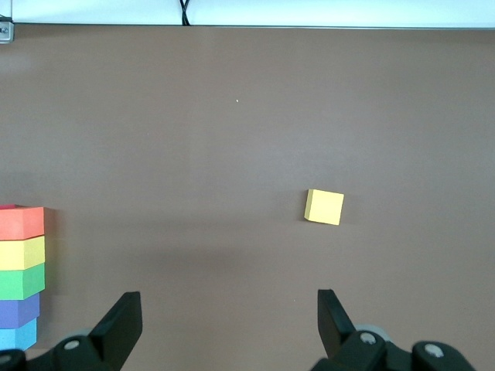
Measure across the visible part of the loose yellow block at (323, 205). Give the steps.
True size ~ 6.2 cm
Edge pixels: (321, 222), (326, 191)
Apparent size = sqrt((326 - 321)**2 + (222 - 191)**2) = 31 px
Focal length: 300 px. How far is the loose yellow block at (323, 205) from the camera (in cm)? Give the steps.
Distance from the camera = focal length * true size / apparent size = 300 * 6.2 / 31 = 60.0 cm
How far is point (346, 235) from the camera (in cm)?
64.4
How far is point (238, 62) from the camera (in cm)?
64.8
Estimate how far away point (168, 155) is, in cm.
65.6
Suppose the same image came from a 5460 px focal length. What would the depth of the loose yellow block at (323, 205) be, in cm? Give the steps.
Distance from the camera = focal length * true size / apparent size = 5460 * 6.2 / 31 = 1092.0 cm
